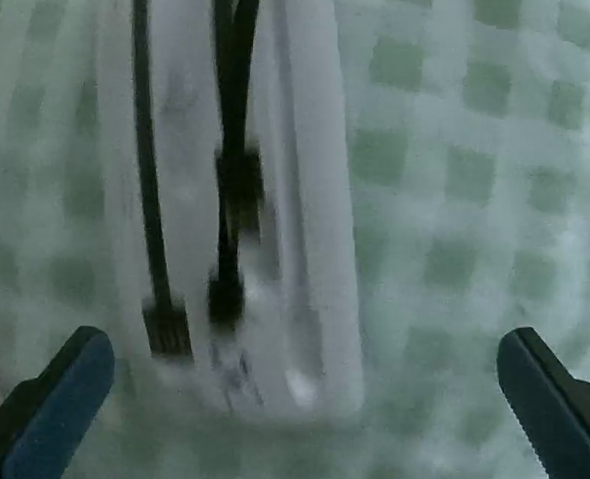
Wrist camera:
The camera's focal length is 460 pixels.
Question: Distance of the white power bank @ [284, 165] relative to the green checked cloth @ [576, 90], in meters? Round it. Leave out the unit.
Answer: 0.09

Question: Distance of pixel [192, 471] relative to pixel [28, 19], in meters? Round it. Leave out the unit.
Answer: 0.14

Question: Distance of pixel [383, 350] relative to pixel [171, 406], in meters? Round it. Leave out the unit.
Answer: 0.06

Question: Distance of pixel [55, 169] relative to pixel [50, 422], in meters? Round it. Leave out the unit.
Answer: 0.07

